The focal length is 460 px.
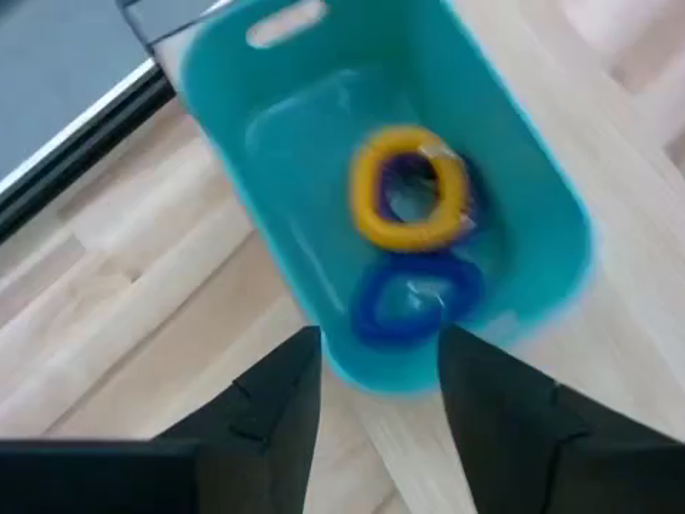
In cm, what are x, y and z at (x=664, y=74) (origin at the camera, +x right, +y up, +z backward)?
(26.9, 15.2, -38.4)

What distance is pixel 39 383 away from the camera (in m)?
0.346

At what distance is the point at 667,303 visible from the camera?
0.709ft

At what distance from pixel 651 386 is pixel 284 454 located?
0.698ft

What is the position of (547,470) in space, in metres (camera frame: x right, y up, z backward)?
(0.028, -0.029, -0.062)

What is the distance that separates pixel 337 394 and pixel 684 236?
0.238m

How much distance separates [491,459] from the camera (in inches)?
3.07

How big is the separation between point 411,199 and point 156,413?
0.832 ft

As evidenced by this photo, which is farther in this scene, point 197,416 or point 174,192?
point 174,192

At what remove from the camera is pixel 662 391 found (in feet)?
0.691

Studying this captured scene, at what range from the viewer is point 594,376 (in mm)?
212

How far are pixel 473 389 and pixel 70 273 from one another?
364 mm

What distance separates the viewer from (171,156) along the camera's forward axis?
0.377 meters

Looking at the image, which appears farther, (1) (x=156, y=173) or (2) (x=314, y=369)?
(1) (x=156, y=173)

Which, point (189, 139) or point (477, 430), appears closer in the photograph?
point (477, 430)

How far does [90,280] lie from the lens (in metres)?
0.360

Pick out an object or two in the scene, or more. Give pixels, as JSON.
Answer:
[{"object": "blue ring", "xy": [411, 299]}, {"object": "yellow ring", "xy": [408, 189]}, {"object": "teal bin", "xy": [307, 157]}]

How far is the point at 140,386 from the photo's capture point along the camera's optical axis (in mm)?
346
